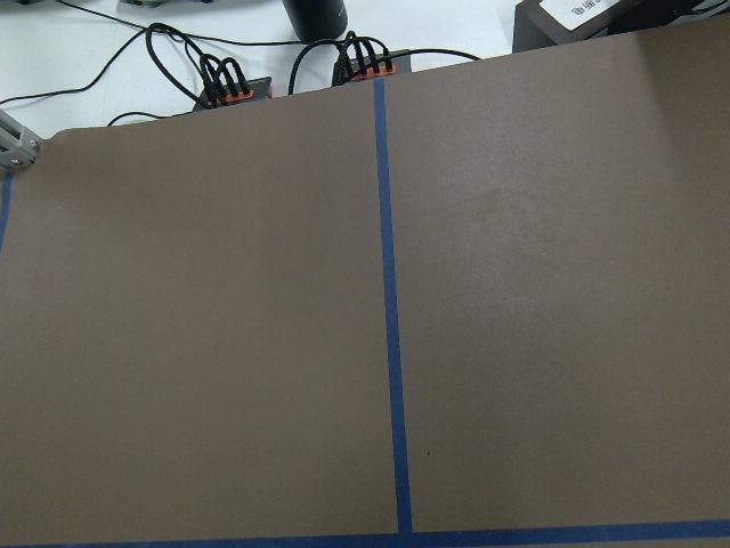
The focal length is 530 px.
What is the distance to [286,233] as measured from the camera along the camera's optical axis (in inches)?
18.55

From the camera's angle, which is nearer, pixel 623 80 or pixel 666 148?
pixel 666 148

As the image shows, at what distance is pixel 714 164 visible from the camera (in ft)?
1.359

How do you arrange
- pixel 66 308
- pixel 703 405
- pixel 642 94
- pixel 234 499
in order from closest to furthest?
pixel 703 405 < pixel 234 499 < pixel 642 94 < pixel 66 308

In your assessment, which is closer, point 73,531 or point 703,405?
point 703,405

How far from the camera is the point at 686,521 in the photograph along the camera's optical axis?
1.114ft

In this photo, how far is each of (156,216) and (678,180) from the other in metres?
0.457

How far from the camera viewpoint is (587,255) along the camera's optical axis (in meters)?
0.410

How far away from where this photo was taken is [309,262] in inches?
17.99

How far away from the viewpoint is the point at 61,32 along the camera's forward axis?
31.07 inches

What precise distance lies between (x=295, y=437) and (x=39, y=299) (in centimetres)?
29.2

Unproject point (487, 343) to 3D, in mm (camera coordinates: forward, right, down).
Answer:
(403, 93, 54)

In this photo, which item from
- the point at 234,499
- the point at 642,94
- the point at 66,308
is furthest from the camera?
the point at 66,308

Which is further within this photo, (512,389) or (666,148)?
(666,148)

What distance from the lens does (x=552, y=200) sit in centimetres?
43.1

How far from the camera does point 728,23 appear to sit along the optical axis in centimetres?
45.3

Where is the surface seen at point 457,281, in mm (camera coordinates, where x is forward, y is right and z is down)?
(424, 75, 7)

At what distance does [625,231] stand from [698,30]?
205 millimetres

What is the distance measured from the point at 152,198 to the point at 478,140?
1.034 ft

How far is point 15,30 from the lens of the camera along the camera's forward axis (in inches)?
32.01

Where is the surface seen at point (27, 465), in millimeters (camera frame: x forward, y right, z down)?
(446, -287, 164)

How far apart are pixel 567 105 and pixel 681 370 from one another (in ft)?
0.775

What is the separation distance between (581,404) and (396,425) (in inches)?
5.27
